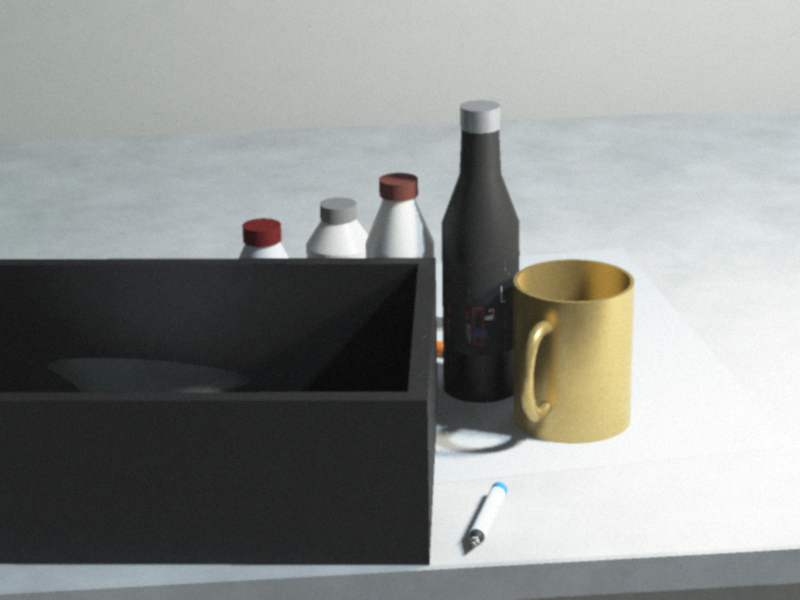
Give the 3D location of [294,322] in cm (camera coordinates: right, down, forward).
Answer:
(-8.0, 1.7, 158.6)

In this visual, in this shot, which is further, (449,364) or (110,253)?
(110,253)

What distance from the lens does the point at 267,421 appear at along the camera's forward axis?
4.410ft

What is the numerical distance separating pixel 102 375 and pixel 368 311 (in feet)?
0.775

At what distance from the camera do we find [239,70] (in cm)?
227.0

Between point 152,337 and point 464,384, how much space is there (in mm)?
243

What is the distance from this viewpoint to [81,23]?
2.236 metres

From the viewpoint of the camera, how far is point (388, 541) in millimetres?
1374

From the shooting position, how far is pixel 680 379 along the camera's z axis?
1.651m

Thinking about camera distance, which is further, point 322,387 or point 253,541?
point 322,387

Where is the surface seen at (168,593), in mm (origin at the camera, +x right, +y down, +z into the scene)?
(-152, 193, 1368)

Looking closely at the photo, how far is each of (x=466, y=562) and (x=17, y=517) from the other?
29.9cm

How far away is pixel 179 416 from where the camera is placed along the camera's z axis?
1345mm

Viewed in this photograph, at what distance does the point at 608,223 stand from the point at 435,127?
36.0cm

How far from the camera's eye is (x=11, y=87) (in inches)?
88.79

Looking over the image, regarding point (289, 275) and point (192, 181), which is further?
point (192, 181)

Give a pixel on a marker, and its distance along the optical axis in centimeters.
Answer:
(487, 514), 142.1 centimeters

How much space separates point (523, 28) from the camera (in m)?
2.279
